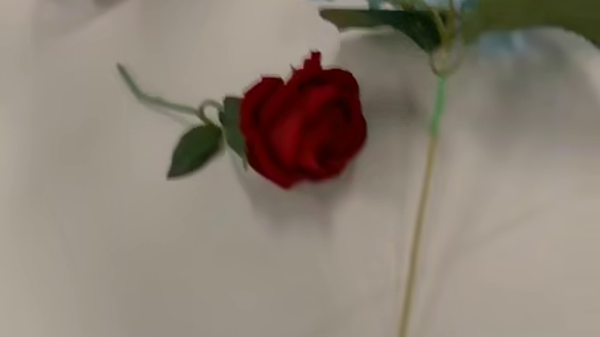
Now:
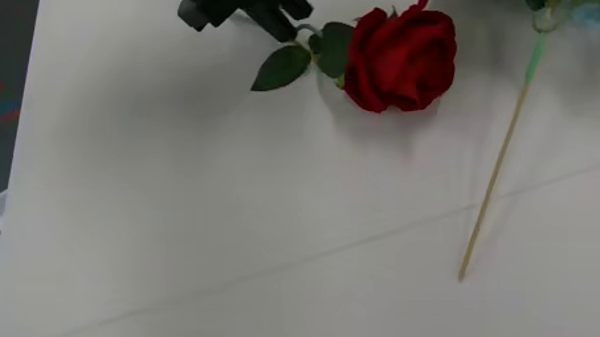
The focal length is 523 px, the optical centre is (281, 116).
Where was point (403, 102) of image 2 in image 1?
[309, 173]
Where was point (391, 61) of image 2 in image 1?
[286, 133]
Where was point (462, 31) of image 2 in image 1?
[372, 80]
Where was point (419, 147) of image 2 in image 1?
[339, 220]
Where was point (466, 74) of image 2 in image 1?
[380, 129]
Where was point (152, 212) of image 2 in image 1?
[72, 334]
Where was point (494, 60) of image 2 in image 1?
[407, 108]
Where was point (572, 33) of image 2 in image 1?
[483, 66]
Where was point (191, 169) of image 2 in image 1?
[109, 279]
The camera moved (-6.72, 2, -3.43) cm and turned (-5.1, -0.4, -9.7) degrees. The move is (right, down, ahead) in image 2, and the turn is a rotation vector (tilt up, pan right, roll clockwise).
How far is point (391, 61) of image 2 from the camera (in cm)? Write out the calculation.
Match in image 1: (286, 133)
Lens distortion: small
Without the rotation = (286, 133) rotated by (5.1, 0.4, 9.7) degrees = (291, 88)
Shift in x = 291 - 391 = -100 px
Pixels from centre = 291 - 281 = 10 px
Depth = (focal length × move right - pixels from centre × move ahead) / shift = (523 × (-6.72) - 10 × (-3.43)) / (-100) = (-3514.56 - (-34.3)) / (-100) = -3480.26 / (-100) = 34.8 cm
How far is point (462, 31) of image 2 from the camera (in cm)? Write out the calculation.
Match in image 1: (372, 80)
Lens distortion: small
Without the rotation = (372, 80) rotated by (5.1, 0.4, 9.7) degrees = (385, 49)
Shift in x = 385 - 462 = -77 px
Pixels from centre = 385 - 281 = 104 px
Depth = (focal length × move right - pixels from centre × move ahead) / shift = (523 × (-6.72) - 104 × (-3.43)) / (-77) = (-3514.56 - (-356.72)) / (-77) = -3157.84 / (-77) = 41.0 cm
